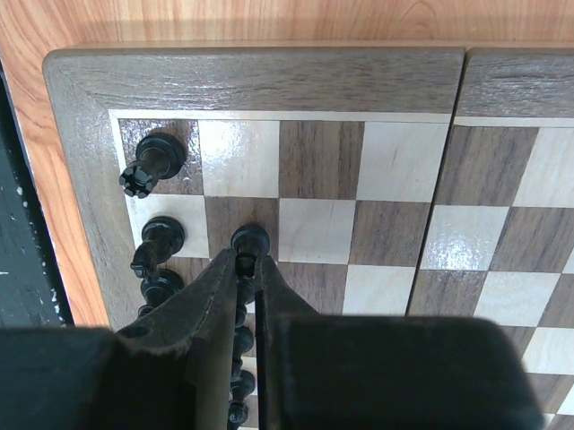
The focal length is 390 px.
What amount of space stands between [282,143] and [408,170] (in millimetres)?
48

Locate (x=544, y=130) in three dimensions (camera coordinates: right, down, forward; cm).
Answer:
(8.8, -2.9, 13.6)

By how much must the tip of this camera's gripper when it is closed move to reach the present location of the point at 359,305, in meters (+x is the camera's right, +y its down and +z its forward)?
(0.049, 0.024, 0.028)

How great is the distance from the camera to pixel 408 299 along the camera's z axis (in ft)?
0.575

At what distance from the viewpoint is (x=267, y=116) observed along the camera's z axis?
0.445 feet

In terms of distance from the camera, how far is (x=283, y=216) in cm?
15.5

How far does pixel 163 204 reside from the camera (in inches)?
6.07

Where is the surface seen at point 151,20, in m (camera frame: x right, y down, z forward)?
(-0.052, -0.075, 0.143)

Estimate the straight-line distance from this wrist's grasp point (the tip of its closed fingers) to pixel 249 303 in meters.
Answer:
0.038

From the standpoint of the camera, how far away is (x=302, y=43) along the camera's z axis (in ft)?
0.482

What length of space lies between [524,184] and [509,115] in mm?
28

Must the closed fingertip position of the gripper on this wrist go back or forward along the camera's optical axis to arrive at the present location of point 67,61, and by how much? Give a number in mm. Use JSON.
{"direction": "back", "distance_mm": 21}

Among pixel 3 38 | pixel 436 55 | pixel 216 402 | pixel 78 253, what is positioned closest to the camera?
pixel 216 402

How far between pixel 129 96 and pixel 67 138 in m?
0.032

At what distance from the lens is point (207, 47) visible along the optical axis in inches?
5.01

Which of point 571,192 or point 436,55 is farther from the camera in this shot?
point 571,192

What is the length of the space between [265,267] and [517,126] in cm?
9.8

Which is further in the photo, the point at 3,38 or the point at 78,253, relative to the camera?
the point at 78,253

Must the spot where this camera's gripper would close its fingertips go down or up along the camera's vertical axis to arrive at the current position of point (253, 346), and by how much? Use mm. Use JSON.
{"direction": "down", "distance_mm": 49}

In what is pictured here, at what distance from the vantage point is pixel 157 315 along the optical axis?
8.4 cm

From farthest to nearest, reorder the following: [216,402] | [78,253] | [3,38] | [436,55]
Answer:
[78,253], [3,38], [436,55], [216,402]

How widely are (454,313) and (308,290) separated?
2.61 inches

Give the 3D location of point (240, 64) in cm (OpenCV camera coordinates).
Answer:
(-1.6, -5.0, 12.7)

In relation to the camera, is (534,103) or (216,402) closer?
(216,402)

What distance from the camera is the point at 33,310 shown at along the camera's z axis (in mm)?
220

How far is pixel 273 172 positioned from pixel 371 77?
48 millimetres

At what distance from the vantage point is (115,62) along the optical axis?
127 millimetres
